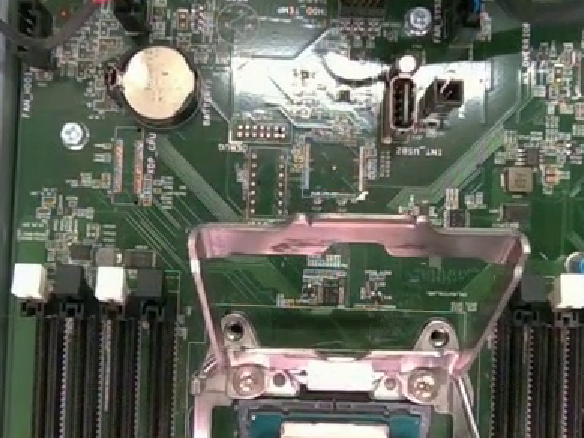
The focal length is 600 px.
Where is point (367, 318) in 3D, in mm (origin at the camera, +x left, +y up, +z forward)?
(-21, -28, 164)

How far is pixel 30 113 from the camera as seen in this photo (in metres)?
0.17

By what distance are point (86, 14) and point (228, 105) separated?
0.04 m

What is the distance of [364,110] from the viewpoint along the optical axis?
0.17m

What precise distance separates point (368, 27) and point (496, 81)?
0.04m

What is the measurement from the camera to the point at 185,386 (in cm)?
16.2

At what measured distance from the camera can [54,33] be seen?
0.557 feet

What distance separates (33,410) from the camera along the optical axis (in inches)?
6.31

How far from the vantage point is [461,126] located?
16.8 centimetres

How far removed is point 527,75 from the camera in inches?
6.66

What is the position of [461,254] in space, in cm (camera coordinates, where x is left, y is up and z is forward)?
(-4.7, -1.0, 16.5)

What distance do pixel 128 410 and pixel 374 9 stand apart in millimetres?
131

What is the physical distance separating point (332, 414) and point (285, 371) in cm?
1.7

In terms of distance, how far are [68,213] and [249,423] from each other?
7.7 centimetres

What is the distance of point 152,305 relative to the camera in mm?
153

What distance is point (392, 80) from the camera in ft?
0.52

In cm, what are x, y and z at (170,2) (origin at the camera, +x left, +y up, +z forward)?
(3.4, 6.1, 17.2)

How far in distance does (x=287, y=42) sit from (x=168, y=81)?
0.04 m
